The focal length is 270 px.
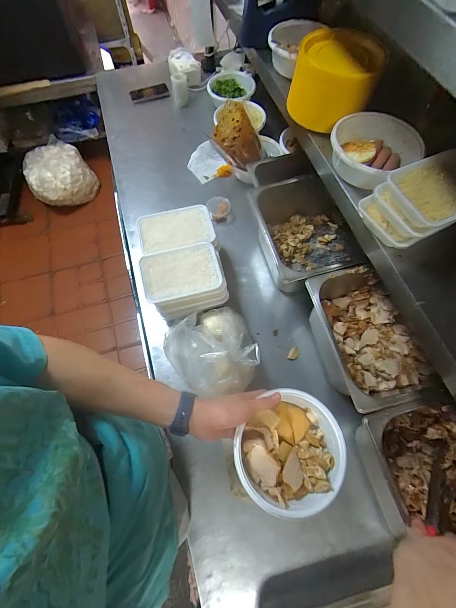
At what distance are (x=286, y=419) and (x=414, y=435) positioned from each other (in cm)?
26.3

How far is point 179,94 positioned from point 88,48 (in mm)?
1532

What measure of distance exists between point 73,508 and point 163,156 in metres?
1.01

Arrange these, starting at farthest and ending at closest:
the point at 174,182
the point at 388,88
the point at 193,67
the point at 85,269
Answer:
the point at 85,269 > the point at 193,67 > the point at 174,182 > the point at 388,88

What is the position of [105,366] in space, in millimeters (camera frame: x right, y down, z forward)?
(-168, 86, 369)

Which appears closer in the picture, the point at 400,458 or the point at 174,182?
the point at 400,458

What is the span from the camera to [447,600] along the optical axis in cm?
26.5

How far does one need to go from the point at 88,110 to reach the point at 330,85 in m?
2.11

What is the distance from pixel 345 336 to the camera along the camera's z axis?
0.62m

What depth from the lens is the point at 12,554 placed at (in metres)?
0.18

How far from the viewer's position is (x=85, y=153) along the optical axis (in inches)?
80.34

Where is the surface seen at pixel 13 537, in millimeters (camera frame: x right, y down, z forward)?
(-150, 164, 188)

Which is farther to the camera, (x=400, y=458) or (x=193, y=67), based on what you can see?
(x=193, y=67)

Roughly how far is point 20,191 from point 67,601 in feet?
7.55

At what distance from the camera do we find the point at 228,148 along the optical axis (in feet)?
2.45

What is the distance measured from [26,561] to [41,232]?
2.25m

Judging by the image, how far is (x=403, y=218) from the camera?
0.43 m

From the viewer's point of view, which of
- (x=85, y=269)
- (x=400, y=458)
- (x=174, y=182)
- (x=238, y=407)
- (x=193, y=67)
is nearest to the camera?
(x=238, y=407)

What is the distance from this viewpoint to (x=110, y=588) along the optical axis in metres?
0.29

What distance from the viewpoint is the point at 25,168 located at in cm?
180.3

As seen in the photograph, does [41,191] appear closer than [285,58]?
No

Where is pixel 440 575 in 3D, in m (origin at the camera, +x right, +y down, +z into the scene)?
(0.221, 0.282, 0.278)

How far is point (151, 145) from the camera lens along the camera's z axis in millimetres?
1017
